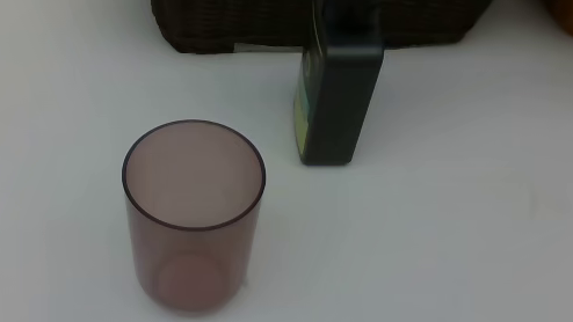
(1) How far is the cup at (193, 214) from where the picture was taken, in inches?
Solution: 16.2 in
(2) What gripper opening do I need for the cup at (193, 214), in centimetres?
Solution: 6.6 cm
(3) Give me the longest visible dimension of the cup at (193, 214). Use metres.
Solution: 0.108 m
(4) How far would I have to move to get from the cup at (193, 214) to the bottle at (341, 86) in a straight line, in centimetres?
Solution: 11.3 cm
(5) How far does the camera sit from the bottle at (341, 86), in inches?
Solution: 16.0 in
